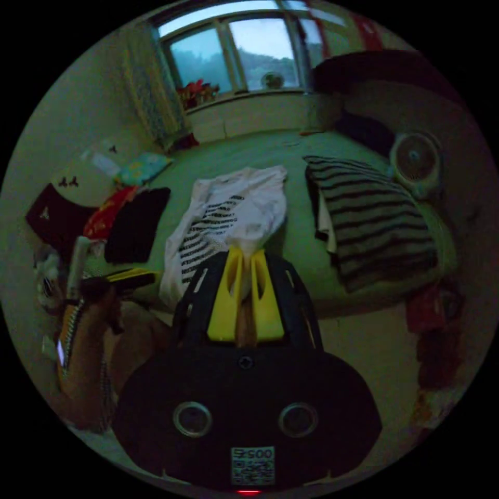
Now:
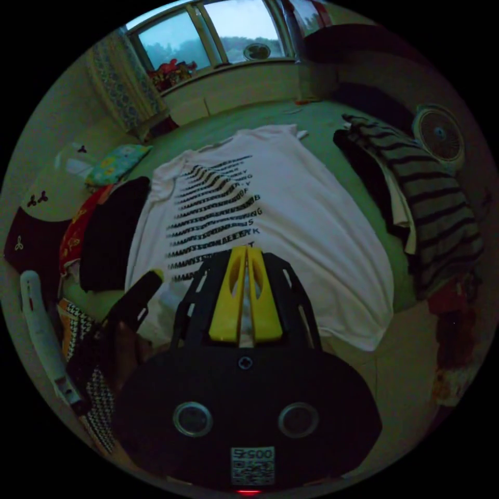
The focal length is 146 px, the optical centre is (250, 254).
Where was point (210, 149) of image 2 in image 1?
[217, 174]
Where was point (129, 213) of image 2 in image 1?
[154, 212]
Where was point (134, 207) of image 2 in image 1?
[158, 208]
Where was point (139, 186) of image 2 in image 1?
[163, 194]
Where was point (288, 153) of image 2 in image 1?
[266, 183]
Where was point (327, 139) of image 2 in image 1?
[302, 171]
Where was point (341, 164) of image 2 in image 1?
[301, 191]
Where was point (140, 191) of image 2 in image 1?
[164, 197]
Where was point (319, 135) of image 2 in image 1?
[297, 168]
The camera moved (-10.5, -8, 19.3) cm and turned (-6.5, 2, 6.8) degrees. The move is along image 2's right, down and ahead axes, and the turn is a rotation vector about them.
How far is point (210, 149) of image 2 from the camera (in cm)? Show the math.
Same point in image 1: (217, 174)
Lens distortion: too large to triangulate
Depth ≈ 52.3 cm
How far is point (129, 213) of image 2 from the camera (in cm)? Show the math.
Same point in image 1: (154, 212)
Lens distortion: too large to triangulate
Depth ≈ 41.8 cm
